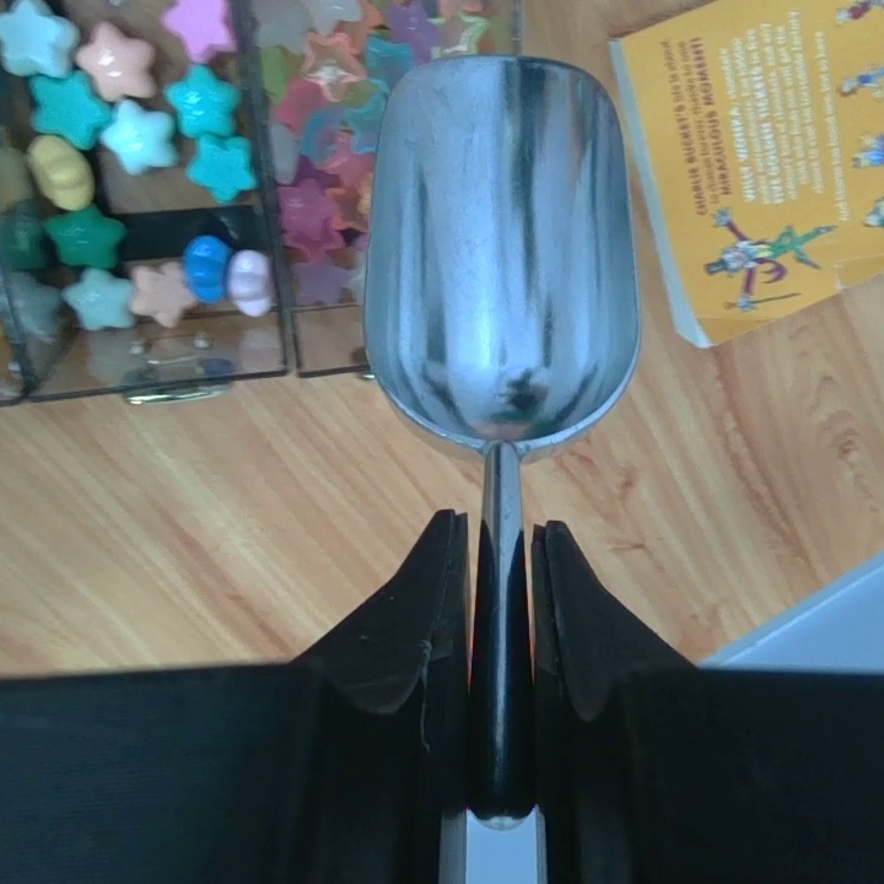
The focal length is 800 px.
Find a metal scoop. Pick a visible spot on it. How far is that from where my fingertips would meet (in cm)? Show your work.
Where the fingertips would meet: pixel (505, 531), depth ≈ 14.9 cm
Metal scoop: pixel (500, 255), depth ≈ 12.0 cm
Ahead = object depth - fingertip depth = 12.0 - 14.9 = -2.9 cm
Right of the fingertips ≈ -0.1 cm
Down from the fingertips ≈ -4.5 cm
Total distance = sqrt(ahead^2 + right^2 + down^2) = sqrt((-2.9)^2 + (-0.1)^2 + (-4.5)^2) = 5.4 cm
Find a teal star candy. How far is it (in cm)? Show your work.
Pixel: (69, 108)
Edges: (35, 113), (108, 108)
Span in pixels = sqrt((108 - 35)^2 + (113 - 108)^2) = 73 px
Physical span ≈ 2.2 cm
Depth = focal length * physical span / span in pixels = 800 * 2.2 / 73 = 24.1 cm
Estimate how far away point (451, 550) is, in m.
0.117
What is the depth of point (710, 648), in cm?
46.5
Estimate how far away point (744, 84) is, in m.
0.307
